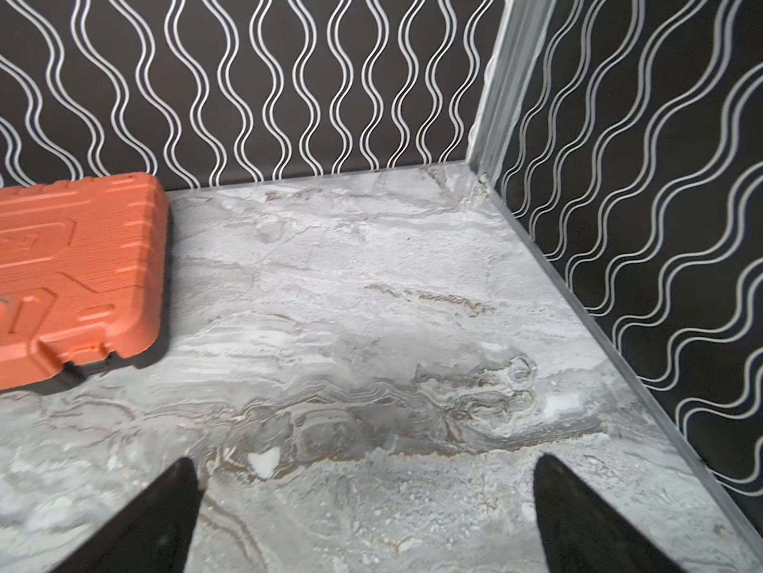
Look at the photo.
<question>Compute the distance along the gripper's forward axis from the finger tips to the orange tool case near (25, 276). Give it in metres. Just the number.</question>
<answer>0.168</answer>
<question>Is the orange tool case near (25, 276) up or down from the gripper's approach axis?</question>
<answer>down</answer>
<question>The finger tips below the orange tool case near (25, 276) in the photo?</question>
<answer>yes</answer>
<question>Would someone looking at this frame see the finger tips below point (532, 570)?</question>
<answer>no</answer>
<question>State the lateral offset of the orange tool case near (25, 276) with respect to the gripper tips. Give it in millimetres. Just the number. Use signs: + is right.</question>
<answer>-257</answer>
